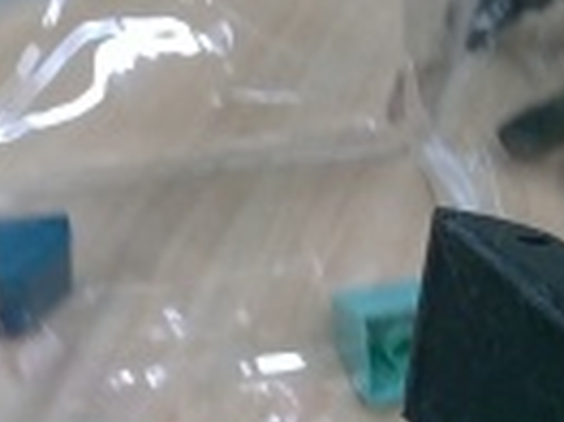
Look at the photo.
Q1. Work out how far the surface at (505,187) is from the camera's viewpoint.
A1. 41.6 cm

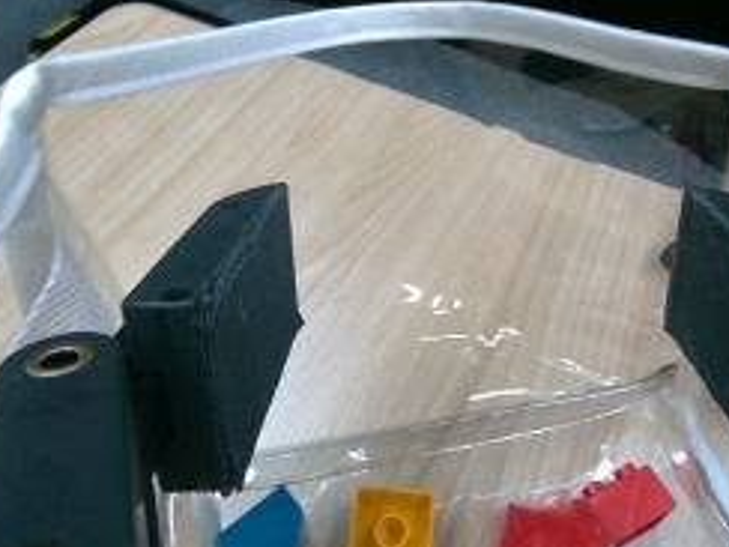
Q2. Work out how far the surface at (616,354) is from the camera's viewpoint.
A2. 32.0 cm

